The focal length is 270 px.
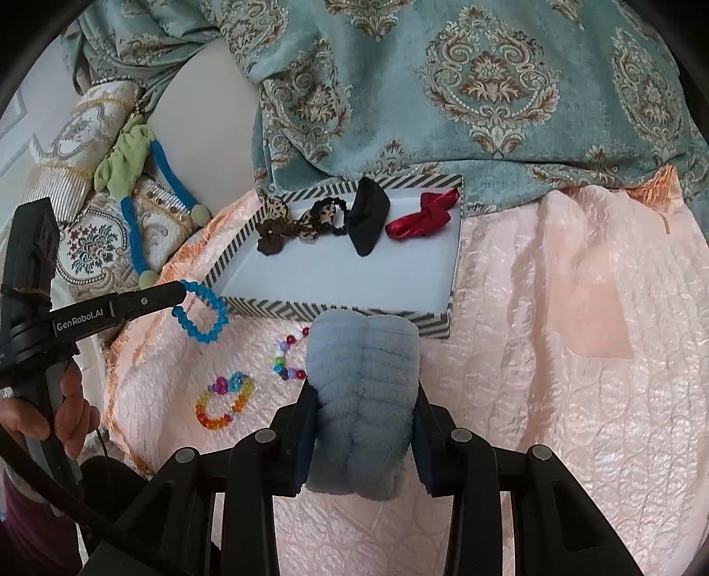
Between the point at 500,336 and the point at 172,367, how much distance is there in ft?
1.226

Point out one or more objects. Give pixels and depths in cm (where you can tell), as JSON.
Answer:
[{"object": "fluffy grey scrunchie", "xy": [363, 377], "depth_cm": 10.1}, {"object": "blue bracelet", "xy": [202, 313]}, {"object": "pink quilt", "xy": [553, 355], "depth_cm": 15.4}]

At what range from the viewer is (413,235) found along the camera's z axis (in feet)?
0.979

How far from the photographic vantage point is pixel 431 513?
137mm

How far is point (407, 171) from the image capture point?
372mm

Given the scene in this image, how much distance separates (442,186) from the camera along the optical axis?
326mm

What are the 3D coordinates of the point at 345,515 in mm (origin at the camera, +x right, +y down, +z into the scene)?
(-8, 139, 152)

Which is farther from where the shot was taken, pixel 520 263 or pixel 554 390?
pixel 520 263

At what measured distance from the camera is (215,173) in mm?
621

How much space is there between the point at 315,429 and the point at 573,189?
39.1 centimetres

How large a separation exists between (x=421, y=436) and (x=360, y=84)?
1.531 feet

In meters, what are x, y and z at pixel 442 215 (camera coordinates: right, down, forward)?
(0.092, -0.107, 0.270)

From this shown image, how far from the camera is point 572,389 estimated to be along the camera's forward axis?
0.148 meters

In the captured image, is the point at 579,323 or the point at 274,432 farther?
the point at 579,323

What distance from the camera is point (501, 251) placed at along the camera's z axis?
0.249m

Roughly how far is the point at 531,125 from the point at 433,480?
43.4 centimetres

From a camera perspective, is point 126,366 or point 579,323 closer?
point 579,323

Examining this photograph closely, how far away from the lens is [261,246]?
379mm
